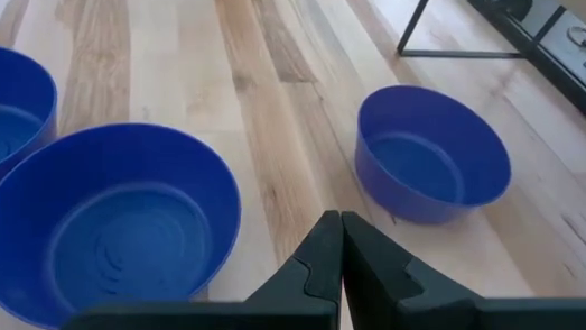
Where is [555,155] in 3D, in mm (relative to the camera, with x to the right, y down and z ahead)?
(259, -9, 348)

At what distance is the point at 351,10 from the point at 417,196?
0.314m

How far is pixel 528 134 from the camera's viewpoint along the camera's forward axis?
0.360m

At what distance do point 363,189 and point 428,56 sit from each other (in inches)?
9.01

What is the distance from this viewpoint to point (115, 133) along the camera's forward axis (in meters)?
0.219

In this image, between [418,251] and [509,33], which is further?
[509,33]

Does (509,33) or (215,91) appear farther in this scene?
(509,33)

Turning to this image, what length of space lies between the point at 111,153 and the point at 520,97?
16.42 inches

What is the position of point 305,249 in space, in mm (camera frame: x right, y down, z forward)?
(3, 18, 79)

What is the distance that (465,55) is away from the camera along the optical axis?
1.426 ft

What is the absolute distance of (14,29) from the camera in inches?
12.41

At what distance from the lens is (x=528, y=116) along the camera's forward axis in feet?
1.250

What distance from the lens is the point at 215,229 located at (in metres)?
0.223

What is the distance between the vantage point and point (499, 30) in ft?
1.648

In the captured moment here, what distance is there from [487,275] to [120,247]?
0.238 meters

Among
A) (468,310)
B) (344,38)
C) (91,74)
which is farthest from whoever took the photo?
(344,38)

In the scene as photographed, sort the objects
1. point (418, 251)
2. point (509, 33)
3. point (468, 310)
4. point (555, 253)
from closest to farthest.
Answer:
point (468, 310) → point (418, 251) → point (555, 253) → point (509, 33)

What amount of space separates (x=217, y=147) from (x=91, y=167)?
0.086 m

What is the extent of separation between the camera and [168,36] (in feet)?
1.150

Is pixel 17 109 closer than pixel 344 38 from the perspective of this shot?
Yes

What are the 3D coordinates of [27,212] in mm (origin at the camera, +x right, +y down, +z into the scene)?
(-137, 25, 191)

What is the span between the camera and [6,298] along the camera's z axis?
0.154 meters

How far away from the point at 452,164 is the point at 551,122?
17.3 centimetres
